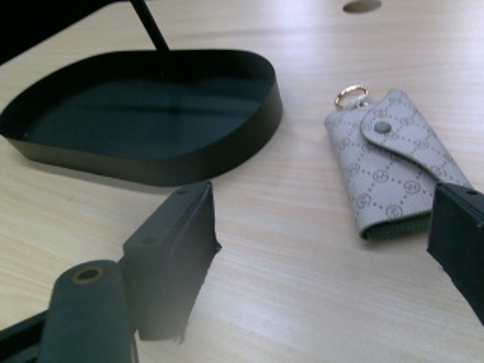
Would the key pouch seen at [394, 158] go between two walls 8 cm apart? Return a boolean. Answer: true
Work out how far the black tray seen at [153, 117] is from the key pouch seen at [394, 158]. Answer: 23.4 cm
Please compare the key pouch seen at [394, 158] and the black tray seen at [153, 117] and say which is nearer to the camera. Answer: the key pouch
